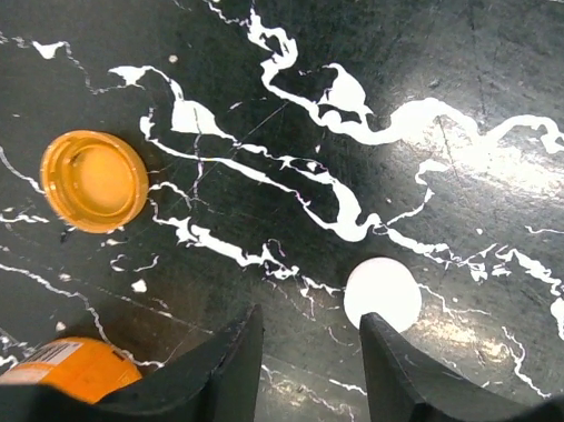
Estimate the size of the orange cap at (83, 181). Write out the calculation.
Real span ≈ 4.2 cm
Opposite edges: (42, 181), (147, 181)
Span in the image = 147 - 42 = 105 px
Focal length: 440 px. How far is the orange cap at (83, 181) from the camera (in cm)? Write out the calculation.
Distance from the camera = focal length · real span / span in the image = 440 · 4.2 / 105 = 17.6 cm
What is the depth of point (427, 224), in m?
0.180
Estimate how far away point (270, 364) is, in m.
0.207
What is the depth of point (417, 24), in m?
0.157
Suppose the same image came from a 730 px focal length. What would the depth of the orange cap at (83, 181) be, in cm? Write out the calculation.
Distance from the camera = focal length · real span / span in the image = 730 · 4.2 / 105 = 29.2 cm
